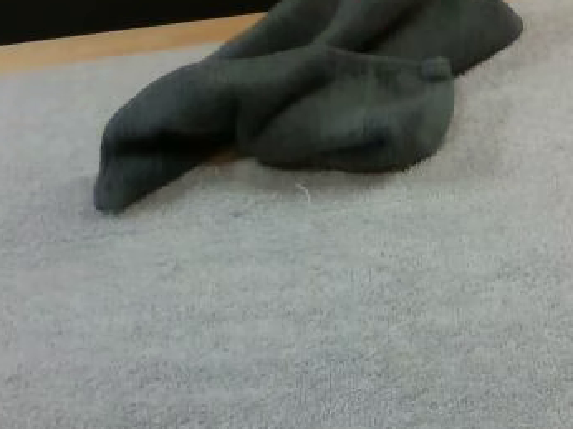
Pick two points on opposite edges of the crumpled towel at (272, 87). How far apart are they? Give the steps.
Physical size ≈ 23.4 cm
Endpoints: (114, 115), (505, 48)
Size in pixels = √((505 - 114)² + (115 - 48)²) = 397 px
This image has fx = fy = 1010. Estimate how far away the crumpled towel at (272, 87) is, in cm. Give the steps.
Depth = focal length × physical size / size in pixels = 1010 × 23.4 / 397 = 59.5 cm
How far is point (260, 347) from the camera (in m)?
0.463
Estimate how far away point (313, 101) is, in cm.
54.5
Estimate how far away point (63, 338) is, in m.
0.491
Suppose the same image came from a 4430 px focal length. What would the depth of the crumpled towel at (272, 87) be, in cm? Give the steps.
Depth = focal length × physical size / size in pixels = 4430 × 23.4 / 397 = 261.1 cm
